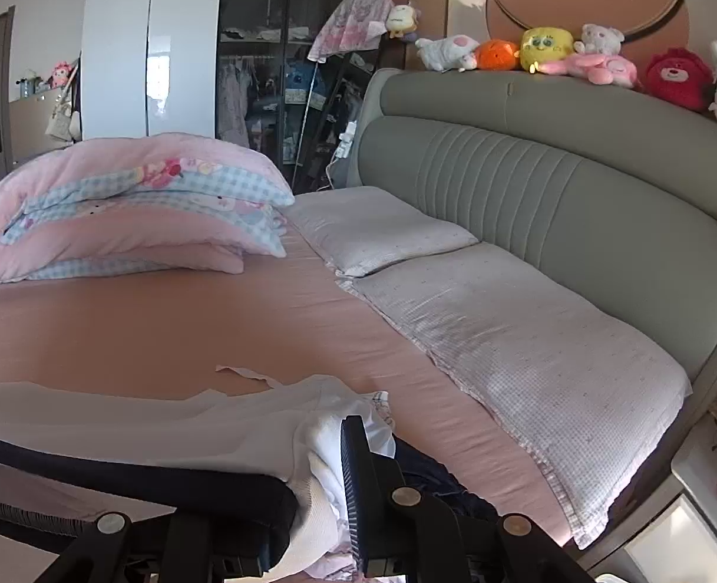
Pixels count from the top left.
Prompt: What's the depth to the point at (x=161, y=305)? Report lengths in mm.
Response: 676mm

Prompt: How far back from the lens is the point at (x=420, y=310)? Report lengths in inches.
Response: 27.2in

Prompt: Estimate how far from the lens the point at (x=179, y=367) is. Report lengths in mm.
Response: 520mm

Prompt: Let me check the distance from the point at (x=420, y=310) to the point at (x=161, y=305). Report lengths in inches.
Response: 20.7in

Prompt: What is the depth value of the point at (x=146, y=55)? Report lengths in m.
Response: 1.409m

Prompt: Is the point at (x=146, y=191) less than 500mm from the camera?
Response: no

